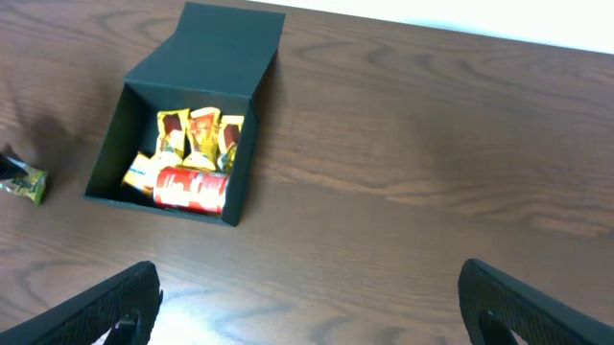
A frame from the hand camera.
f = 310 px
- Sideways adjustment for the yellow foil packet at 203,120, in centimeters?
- Left 16.1 centimeters
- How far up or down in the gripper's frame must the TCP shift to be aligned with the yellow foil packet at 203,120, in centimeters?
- Down 6.0 centimeters
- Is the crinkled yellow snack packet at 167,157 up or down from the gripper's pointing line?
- Down
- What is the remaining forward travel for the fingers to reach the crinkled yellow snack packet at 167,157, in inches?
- About 14.4 inches
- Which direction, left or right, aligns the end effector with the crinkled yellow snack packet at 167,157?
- Left
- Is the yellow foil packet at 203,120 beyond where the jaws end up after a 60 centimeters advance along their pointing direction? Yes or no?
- No
